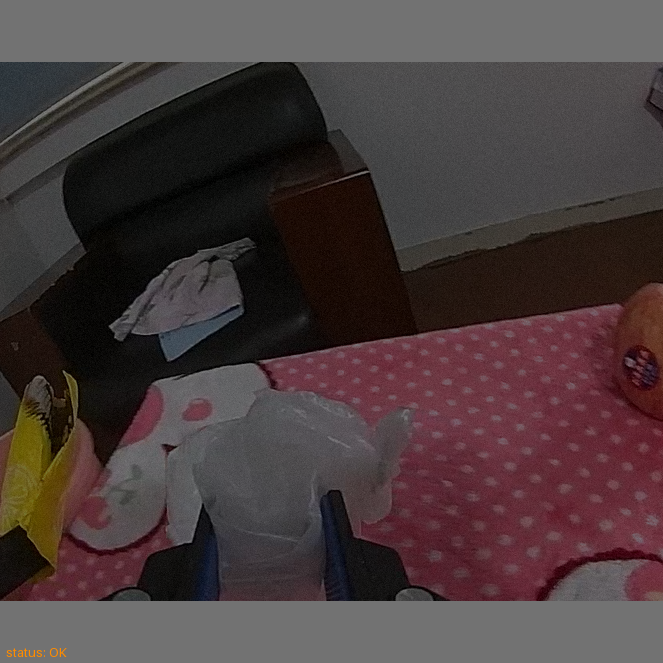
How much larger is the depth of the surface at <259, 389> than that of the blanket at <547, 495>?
The camera's distance to the surface at <259, 389> is greater than its distance to the blanket at <547, 495> by 0.173 m.

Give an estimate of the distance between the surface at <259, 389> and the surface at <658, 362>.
Taking depth into account, the surface at <259, 389> and the surface at <658, 362> are 0.316 m apart.

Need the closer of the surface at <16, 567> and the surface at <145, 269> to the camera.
Of the surface at <145, 269> and the surface at <16, 567>, the one nearer the lens is the surface at <16, 567>.

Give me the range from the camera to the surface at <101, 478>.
The surface at <101, 478> sits 0.379 m from the camera.

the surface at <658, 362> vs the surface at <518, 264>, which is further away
Between the surface at <658, 362> and the surface at <518, 264>, the one lying at greater depth is the surface at <518, 264>.

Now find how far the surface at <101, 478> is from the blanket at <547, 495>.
The straight-line distance between the blanket at <547, 495> and the surface at <101, 478> is 0.350 m.

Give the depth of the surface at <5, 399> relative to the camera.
In camera coordinates, the surface at <5, 399> has a depth of 1.311 m.

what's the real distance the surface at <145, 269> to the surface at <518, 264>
The estimated distance from the surface at <518, 264> to the surface at <145, 269> is 1.144 m.

